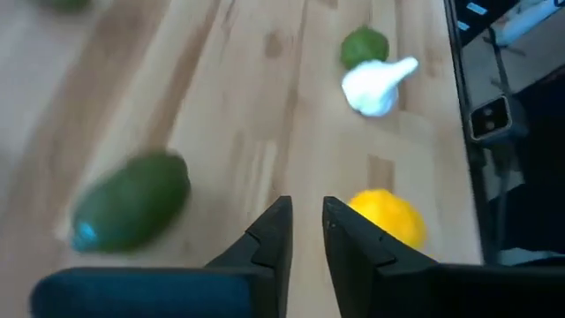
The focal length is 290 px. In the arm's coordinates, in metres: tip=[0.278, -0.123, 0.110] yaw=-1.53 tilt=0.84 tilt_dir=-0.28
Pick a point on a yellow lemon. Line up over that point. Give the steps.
Yellow lemon: at (387, 219)
Going straight down, the gripper lands at: (244, 252)
Error right in the image: about 0.102 m
Error up in the image: about 0.024 m
Image right, in the arm's axes = (cos(yaw), sin(yaw)) = (cos(-1.53), sin(-1.53)) = (0.041, -0.999)
Image up, in the arm's axes = (-sin(yaw), cos(yaw)) = (0.999, 0.041)
Move = error right * image right + error up * image up = 0.102 * (0.041, -0.999) + 0.024 * (0.999, 0.041) = (0.028, -0.101) m
New position = tip + move = (0.278, -0.123) + (0.028, -0.101) = (0.306, -0.224) m
Length of the move = sqrt(0.028^2 + (-0.101)^2) = 0.105 m
Lined up before moving (within 0.02 m)? 0.105 >= 0.02, so no
